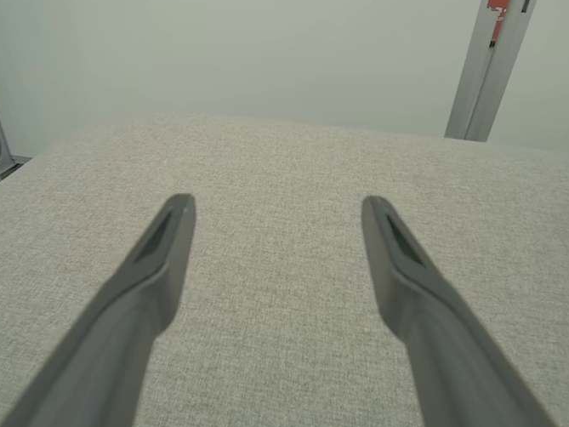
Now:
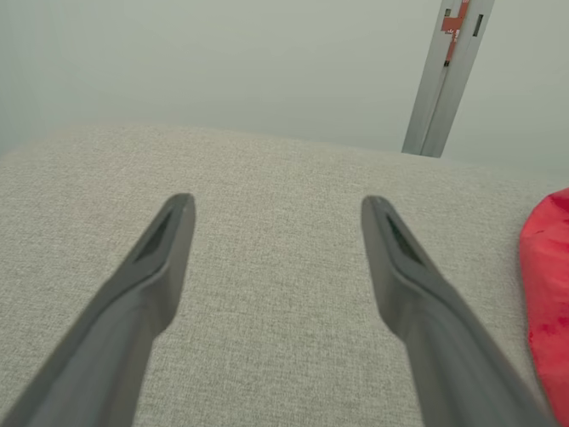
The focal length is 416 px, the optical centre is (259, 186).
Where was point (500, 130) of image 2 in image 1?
[552, 111]
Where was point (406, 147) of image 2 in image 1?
[449, 130]
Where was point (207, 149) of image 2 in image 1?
[247, 139]
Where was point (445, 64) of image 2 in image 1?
[491, 44]
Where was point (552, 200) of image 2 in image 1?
out of view
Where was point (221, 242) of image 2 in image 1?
[268, 235]
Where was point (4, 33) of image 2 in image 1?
[41, 29]
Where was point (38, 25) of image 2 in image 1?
[74, 19]
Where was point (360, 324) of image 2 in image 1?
hidden
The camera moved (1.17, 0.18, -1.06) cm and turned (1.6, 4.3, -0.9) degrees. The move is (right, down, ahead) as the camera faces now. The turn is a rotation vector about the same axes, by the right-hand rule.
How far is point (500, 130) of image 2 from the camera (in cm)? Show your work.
In image 1: (552, 111)
Lens distortion: too large to triangulate
Depth ≈ 74.0 cm
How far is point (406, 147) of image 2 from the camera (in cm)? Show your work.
In image 1: (449, 130)
Lens distortion: small
With the camera's turn undone = (449, 130) rotated by (-1.6, -4.3, 0.9) degrees = (413, 146)
Shift in x = 413 − 406 = 7 px, too small to triangulate
Depth ≈ 78.4 cm
